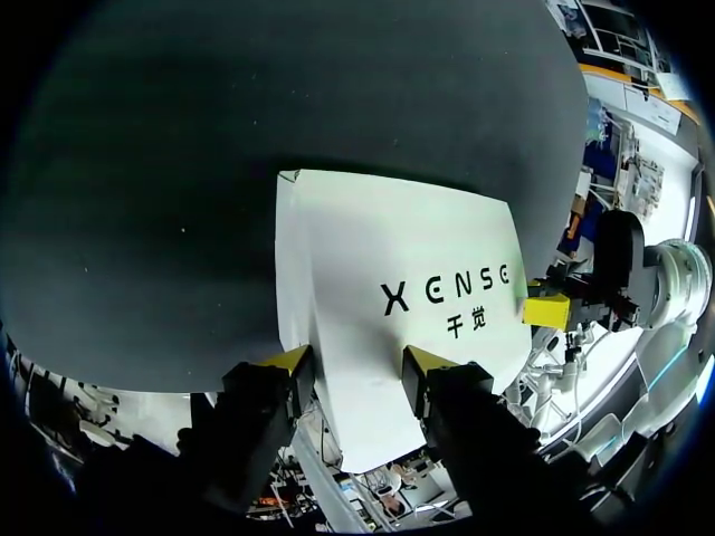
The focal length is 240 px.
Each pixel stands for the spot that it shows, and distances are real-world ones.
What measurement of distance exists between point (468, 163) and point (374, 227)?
143 millimetres

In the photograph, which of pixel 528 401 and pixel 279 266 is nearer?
pixel 279 266

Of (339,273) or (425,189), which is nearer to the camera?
(339,273)

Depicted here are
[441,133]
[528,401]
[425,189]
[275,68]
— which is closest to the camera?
[275,68]

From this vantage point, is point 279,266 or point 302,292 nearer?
point 302,292

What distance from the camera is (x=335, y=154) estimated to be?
14.4 cm

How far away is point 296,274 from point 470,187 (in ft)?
0.63

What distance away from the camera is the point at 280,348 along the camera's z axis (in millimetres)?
204

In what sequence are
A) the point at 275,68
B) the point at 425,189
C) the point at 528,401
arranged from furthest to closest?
the point at 528,401 > the point at 425,189 > the point at 275,68

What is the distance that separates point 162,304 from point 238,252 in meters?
0.08

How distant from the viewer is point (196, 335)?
0.16m

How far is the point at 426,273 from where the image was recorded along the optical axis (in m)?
0.14

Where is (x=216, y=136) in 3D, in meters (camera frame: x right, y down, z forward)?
(-0.083, -0.073, 0.104)

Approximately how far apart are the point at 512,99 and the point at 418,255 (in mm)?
237

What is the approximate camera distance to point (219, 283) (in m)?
0.15

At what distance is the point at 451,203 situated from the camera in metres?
0.16

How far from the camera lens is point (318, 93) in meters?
0.12

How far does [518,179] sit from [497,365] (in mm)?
237

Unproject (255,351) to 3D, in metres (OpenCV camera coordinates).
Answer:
(-0.096, 0.082, 0.191)

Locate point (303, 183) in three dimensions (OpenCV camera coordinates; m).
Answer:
(-0.028, -0.039, 0.110)

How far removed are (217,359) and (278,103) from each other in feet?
0.70

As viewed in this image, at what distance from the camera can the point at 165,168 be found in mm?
97

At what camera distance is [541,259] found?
0.42 meters
